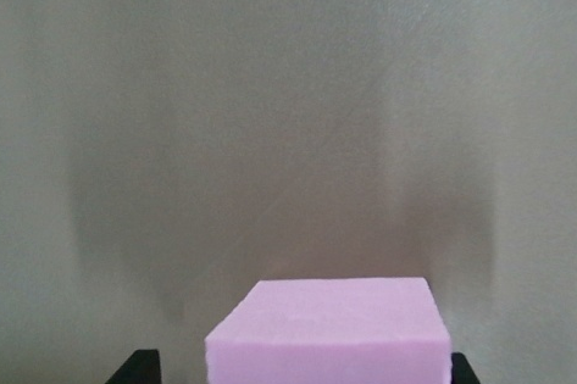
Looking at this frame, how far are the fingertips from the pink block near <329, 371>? 0.051 m from the fingertips.
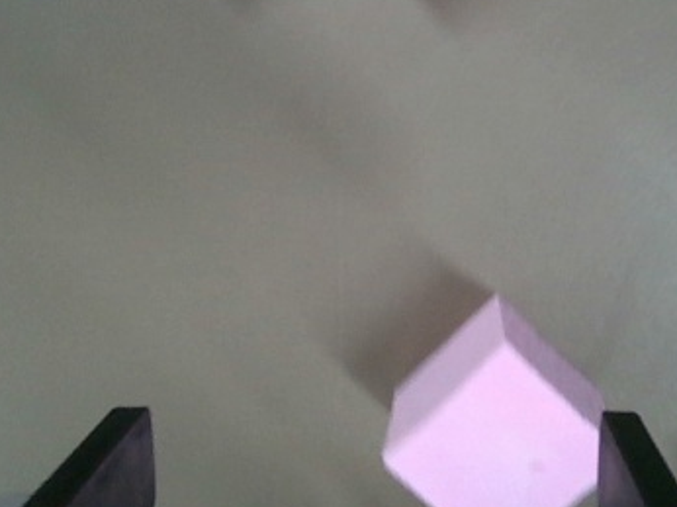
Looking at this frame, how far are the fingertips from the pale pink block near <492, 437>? 0.113 m from the fingertips.
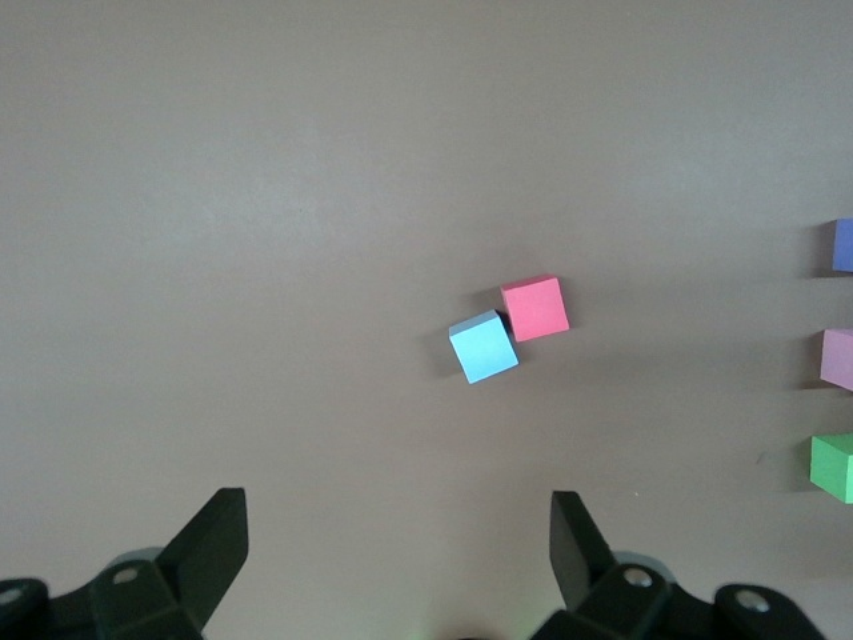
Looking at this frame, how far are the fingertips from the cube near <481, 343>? 0.420 m from the fingertips.
